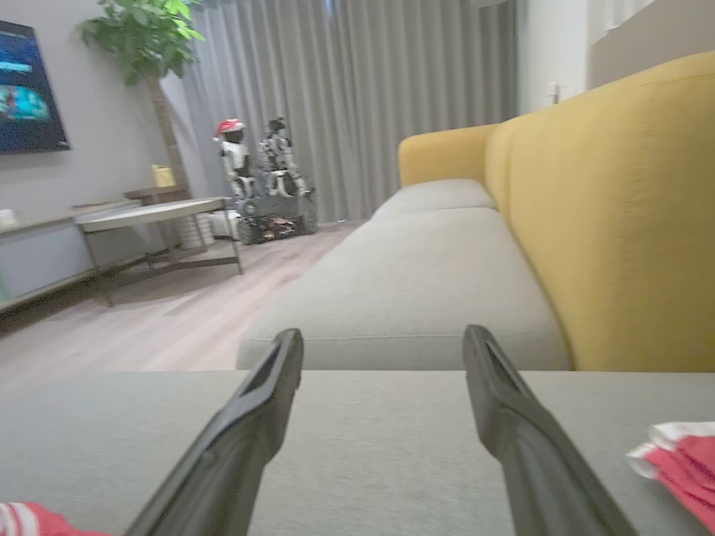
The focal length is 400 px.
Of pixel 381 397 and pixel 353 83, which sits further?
pixel 353 83

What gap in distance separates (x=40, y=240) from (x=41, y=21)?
1521 mm

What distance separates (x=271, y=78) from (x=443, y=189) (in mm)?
2371

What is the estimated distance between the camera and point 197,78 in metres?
3.976

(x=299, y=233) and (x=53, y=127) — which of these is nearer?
(x=53, y=127)

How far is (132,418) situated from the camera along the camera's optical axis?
0.417 metres

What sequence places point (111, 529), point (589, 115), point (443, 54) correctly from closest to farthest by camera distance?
point (111, 529) → point (589, 115) → point (443, 54)

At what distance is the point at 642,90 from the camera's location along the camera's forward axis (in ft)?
1.511

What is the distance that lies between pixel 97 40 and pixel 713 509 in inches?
153.76

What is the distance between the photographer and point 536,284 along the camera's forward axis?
74.1cm

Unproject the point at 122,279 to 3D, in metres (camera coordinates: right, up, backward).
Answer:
(-1.600, -0.084, -2.773)

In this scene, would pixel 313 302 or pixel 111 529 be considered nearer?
pixel 111 529

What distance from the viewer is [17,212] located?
92.88 inches

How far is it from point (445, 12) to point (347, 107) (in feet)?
3.577

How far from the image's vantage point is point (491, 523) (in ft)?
0.743

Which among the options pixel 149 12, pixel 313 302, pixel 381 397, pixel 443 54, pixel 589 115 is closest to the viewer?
pixel 381 397

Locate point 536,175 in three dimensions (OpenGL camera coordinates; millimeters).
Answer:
(407, 210, -904)

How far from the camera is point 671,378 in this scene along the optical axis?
1.223 ft

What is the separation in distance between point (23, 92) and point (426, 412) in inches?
122.67

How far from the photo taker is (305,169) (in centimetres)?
397.7

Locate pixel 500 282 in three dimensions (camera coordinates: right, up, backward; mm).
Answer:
(264, -27, -722)

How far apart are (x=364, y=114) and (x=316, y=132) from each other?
48.6 centimetres

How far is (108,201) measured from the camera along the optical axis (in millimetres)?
2941
